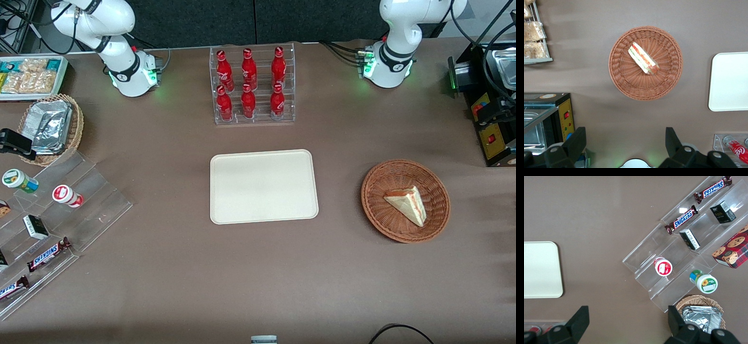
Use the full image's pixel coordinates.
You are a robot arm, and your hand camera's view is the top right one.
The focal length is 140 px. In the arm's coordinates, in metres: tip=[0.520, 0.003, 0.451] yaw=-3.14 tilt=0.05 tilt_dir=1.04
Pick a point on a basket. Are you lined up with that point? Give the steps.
Basket: pixel (622, 80)
Going straight down, the gripper lands at: (636, 76)
Offset right in the image ~ -0.059 m
Offset up in the image ~ -0.016 m
Image right, in the arm's axes = (cos(yaw), sin(yaw)) = (cos(-3.14), sin(-3.14)) = (-1.000, -0.002)
Image up, in the arm's axes = (-sin(yaw), cos(yaw)) = (0.002, -1.000)
Move = offset right * image right + offset up * image up = -0.059 * (-1.000, -0.002) + (-0.016) * (0.002, -1.000) = (0.059, 0.016) m
New position = tip + move = (0.520, 0.003) + (0.059, 0.016) = (0.579, 0.019) m
Length of the move = sqrt(0.059**2 + 0.016**2) = 0.061 m
Lined up (within 0.02 m)? 0.061 >= 0.02, so no
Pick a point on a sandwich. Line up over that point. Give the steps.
Sandwich: pixel (643, 58)
Going straight down, the gripper lands at: (636, 76)
Offset right in the image ~ 0.029 m
Offset up in the image ~ 0.076 m
Image right, in the arm's axes = (cos(yaw), sin(yaw)) = (cos(-3.14), sin(-3.14)) = (-1.000, -0.002)
Image up, in the arm's axes = (-sin(yaw), cos(yaw)) = (0.002, -1.000)
Move = offset right * image right + offset up * image up = 0.029 * (-1.000, -0.002) + 0.076 * (0.002, -1.000) = (-0.029, -0.076) m
New position = tip + move = (0.520, 0.003) + (-0.029, -0.076) = (0.491, -0.073) m
Length of the move = sqrt((-0.029)**2 + (-0.076)**2) = 0.081 m
Lined up before the move (within 0.02 m)? 0.081 >= 0.02, so no
